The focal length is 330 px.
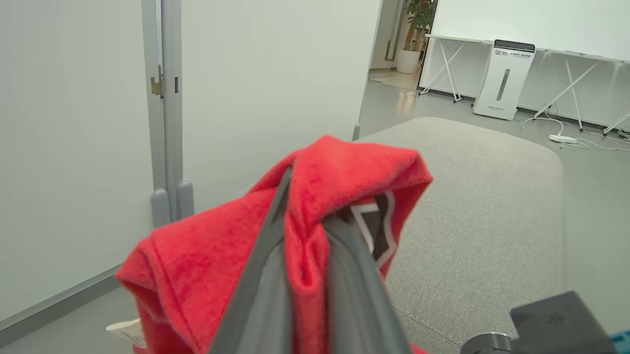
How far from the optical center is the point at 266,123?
938 mm

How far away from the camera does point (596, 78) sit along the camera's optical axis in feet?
8.808

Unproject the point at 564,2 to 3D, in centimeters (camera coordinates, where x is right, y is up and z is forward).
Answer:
(208.4, 145.9, 262.9)

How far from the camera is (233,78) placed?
78.0cm

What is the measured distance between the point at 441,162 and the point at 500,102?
2.624 metres

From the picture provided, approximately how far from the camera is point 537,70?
291.1 centimetres

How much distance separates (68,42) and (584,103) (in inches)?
141.35

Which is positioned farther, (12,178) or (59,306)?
(59,306)

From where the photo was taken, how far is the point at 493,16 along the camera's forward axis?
2983mm

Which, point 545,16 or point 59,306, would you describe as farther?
point 545,16

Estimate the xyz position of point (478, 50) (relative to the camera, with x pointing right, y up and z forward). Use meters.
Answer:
(1.638, 1.269, 3.224)

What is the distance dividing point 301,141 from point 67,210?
27.88 inches

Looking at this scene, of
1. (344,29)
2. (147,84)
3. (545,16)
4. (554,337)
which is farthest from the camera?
(545,16)

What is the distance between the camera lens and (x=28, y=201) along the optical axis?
51.2 cm

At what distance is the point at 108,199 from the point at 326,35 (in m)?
0.791

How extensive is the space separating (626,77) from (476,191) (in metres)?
3.056

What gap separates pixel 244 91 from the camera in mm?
824

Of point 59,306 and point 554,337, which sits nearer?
point 554,337

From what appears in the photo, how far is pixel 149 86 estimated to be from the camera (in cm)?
61.8

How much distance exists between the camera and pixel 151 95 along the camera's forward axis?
0.630 m

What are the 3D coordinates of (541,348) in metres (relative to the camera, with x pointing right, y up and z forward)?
(0.089, -0.068, 0.131)

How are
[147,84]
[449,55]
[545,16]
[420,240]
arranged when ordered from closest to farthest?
[420,240] < [147,84] < [545,16] < [449,55]

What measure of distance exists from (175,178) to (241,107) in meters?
0.248
